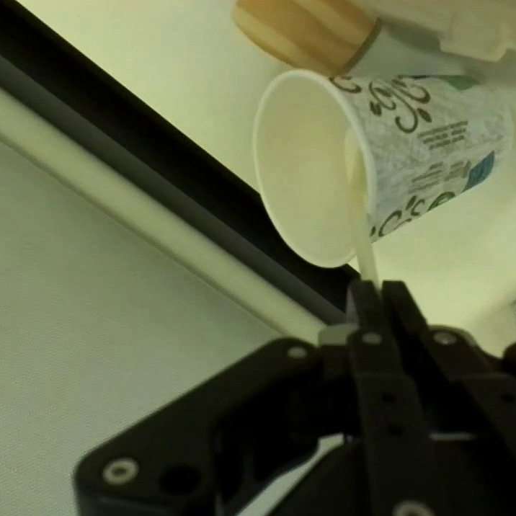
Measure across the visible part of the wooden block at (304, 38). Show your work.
Real size ≈ 6.6 cm
Opposite edges: (248, 38), (369, 38)
Apparent size = 369 - 248 = 121 px
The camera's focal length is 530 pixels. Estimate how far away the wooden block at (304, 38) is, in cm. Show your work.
Distance = focal length · real size / apparent size = 530 · 6.6 / 121 = 28.9 cm
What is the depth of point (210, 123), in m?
0.33
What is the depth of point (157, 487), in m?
0.08
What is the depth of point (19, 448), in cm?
25.0
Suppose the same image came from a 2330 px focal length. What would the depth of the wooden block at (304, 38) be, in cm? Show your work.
Distance = focal length · real size / apparent size = 2330 · 6.6 / 121 = 127.1 cm
